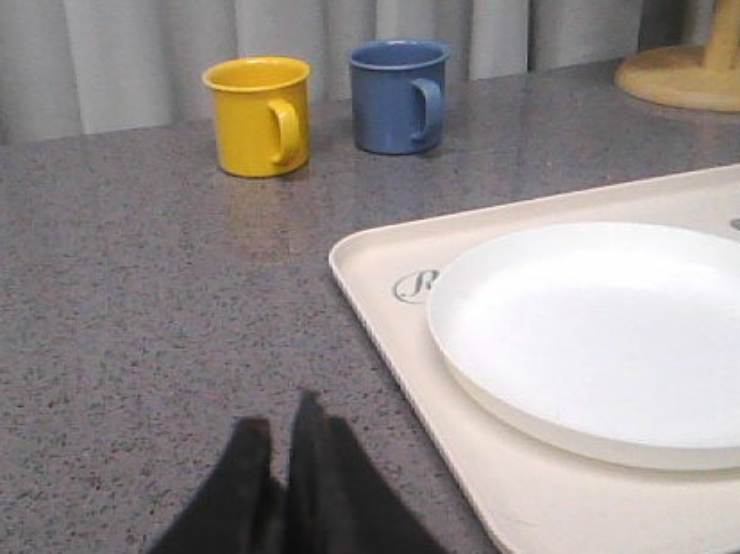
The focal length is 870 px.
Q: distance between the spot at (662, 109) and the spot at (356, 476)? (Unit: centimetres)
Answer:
68.0
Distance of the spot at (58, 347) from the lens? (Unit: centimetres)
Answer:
43.6
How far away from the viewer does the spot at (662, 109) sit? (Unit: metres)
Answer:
0.721
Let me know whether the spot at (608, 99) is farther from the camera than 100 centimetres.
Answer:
nope
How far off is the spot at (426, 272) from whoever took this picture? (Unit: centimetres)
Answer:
49.2
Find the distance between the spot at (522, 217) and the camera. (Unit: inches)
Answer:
21.3
